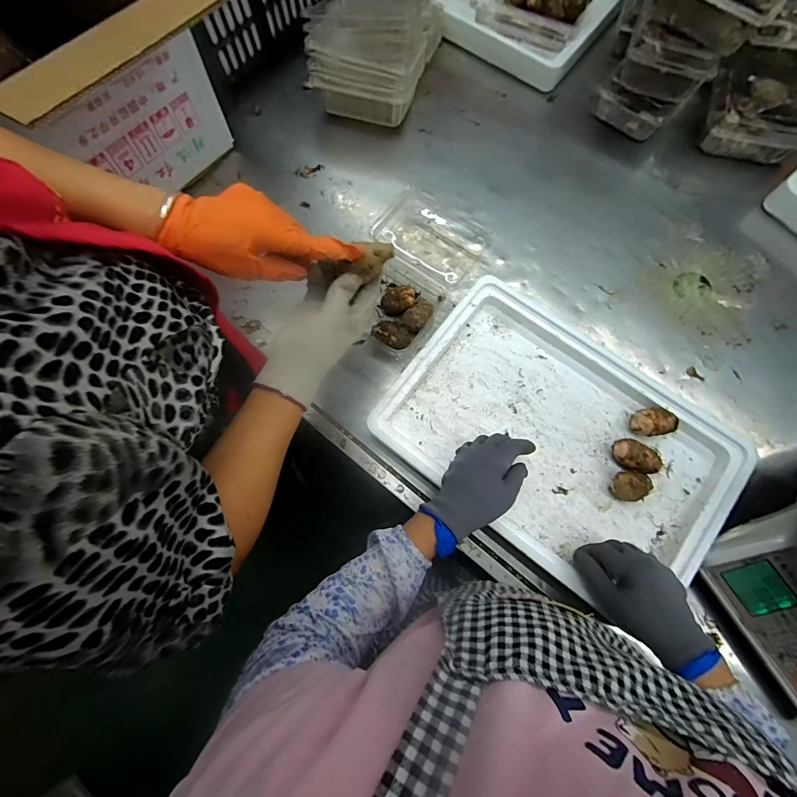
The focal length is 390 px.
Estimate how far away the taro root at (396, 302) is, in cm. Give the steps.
Edge pixels: (380, 300), (417, 300)
True span ~ 5.9 cm
Span in pixels = 417 - 380 = 37 px
Distance from the camera = focal length * true span / span in pixels = 390 * 5.9 / 37 = 62.2 cm
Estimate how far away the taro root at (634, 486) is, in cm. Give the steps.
Edge pixels: (608, 487), (653, 487)
True span ~ 6.1 cm
Span in pixels = 653 - 608 = 45 px
Distance from the camera = focal length * true span / span in pixels = 390 * 6.1 / 45 = 52.9 cm
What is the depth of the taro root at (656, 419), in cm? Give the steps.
Edge pixels: (628, 426), (679, 419)
True span ~ 7.2 cm
Span in pixels = sqrt((679 - 628)**2 + (426 - 419)**2) = 51 px
Distance from the camera = focal length * true span / span in pixels = 390 * 7.2 / 51 = 55.1 cm
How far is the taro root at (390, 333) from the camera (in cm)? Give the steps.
Edge pixels: (376, 323), (409, 345)
True span ~ 6.1 cm
Span in pixels = sqrt((409 - 376)**2 + (345 - 323)**2) = 40 px
Distance from the camera = focal length * true span / span in pixels = 390 * 6.1 / 40 = 59.5 cm
